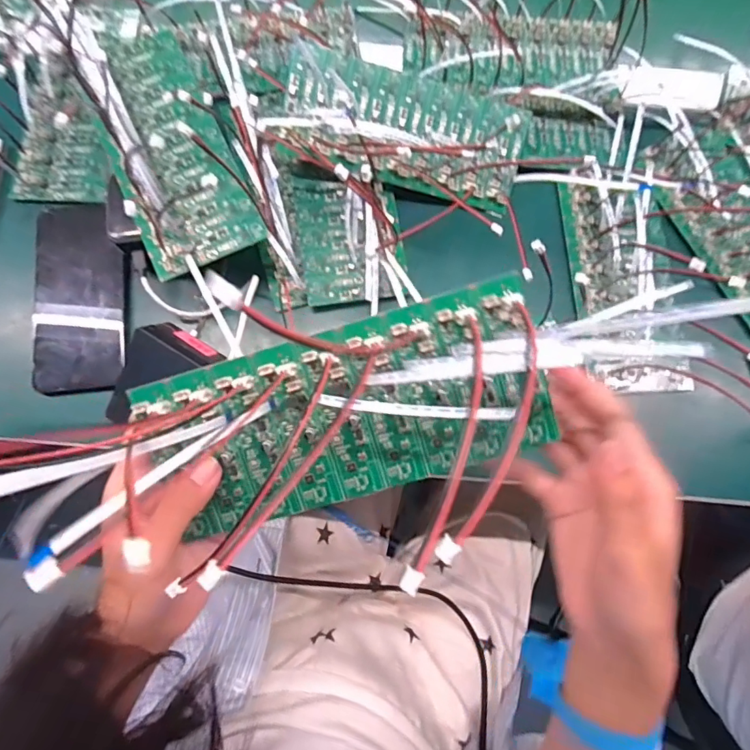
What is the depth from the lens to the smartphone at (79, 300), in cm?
38.9
